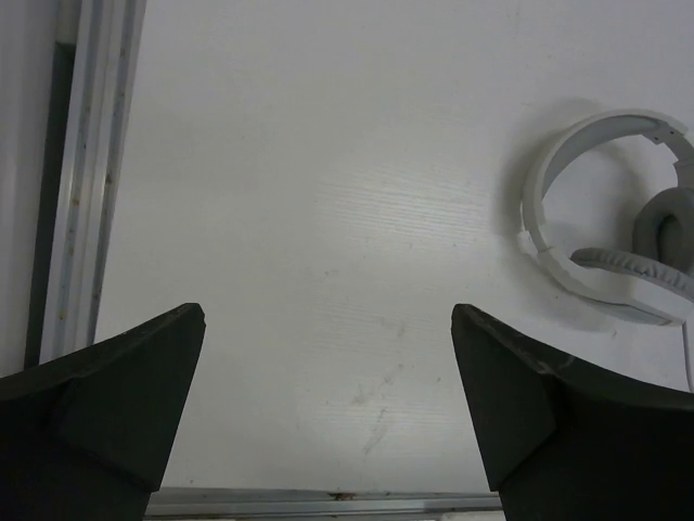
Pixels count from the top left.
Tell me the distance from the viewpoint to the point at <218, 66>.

About 0.396 m.

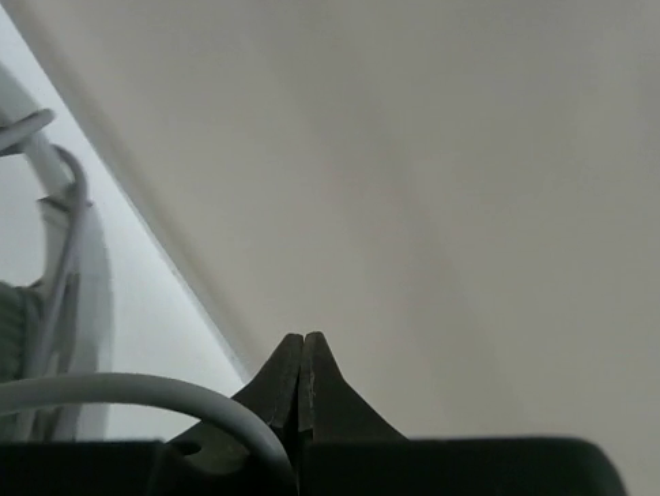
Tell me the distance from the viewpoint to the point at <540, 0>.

About 0.373 m.

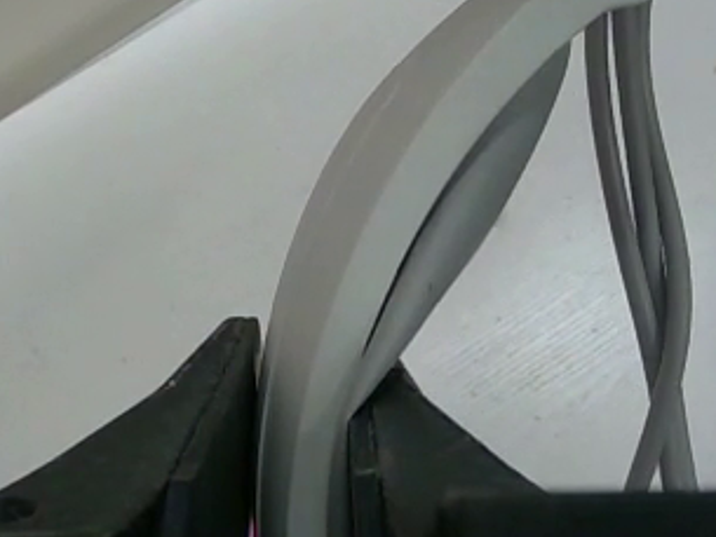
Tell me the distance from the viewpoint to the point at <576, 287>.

About 0.570 m.

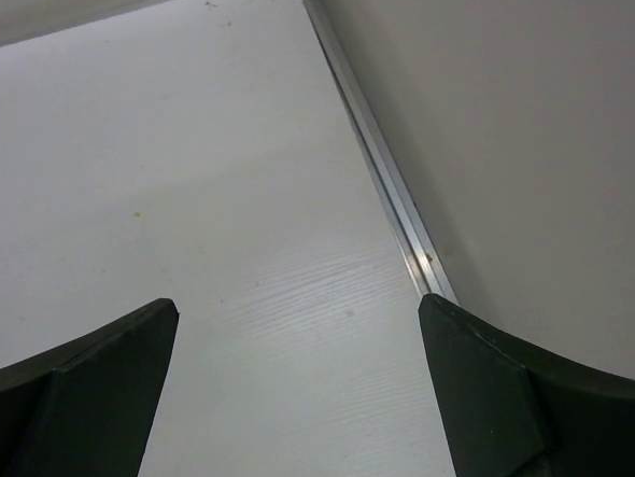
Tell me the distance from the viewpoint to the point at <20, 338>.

About 0.396 m.

